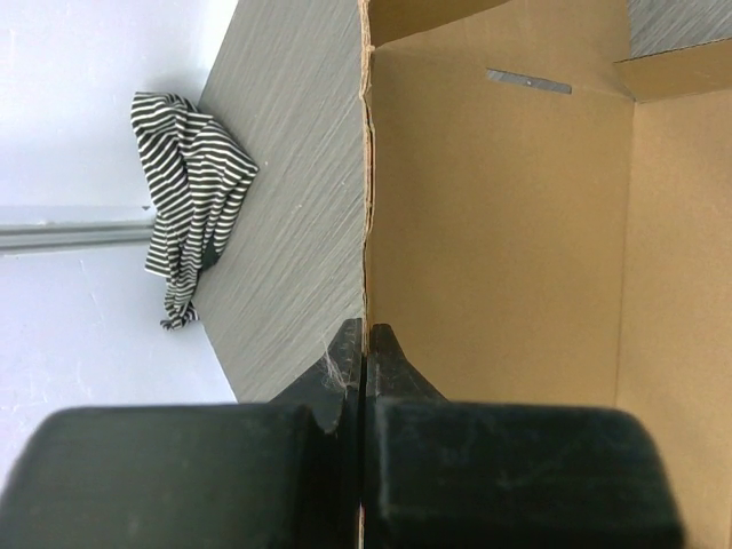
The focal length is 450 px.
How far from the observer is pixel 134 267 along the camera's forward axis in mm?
698

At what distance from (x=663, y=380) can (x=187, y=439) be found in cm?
28.6

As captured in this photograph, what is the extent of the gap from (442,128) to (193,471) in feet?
0.579

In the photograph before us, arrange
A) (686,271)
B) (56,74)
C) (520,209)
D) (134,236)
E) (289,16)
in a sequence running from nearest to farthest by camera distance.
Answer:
(520,209) < (686,271) < (289,16) < (56,74) < (134,236)

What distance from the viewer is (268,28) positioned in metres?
0.457

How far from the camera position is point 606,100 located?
23.3 centimetres

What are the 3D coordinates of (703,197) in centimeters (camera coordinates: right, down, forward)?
(17.2, -4.0, 22.6)

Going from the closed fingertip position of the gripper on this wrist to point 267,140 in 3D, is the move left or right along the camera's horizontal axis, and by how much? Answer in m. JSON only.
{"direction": "left", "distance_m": 0.105}

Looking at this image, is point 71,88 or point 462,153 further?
point 71,88

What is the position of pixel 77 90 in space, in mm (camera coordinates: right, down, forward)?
(-328, -210, 501)

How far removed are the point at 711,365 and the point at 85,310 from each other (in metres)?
0.688

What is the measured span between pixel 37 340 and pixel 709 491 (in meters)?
0.681

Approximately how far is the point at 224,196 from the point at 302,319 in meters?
0.170

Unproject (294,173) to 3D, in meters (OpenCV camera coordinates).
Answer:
(-0.074, -0.105, 0.457)

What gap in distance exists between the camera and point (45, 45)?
1.472 ft

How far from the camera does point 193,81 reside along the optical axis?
1.826 feet

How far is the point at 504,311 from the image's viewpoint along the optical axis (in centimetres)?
21.2

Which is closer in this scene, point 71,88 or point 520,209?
point 520,209

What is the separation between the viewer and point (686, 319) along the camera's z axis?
0.238m

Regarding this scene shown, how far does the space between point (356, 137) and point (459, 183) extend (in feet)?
0.733

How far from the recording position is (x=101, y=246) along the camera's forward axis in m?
0.684

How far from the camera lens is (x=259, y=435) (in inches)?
1.31

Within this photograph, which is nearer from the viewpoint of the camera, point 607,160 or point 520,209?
point 520,209

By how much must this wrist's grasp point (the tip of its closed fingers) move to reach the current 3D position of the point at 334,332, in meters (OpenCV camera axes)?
(-0.030, 0.038, 0.297)

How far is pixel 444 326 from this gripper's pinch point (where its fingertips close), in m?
0.057

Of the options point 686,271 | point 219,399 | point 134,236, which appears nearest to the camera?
point 686,271

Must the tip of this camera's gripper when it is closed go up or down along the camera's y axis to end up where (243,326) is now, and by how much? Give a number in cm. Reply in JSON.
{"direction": "down", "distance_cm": 4.6}
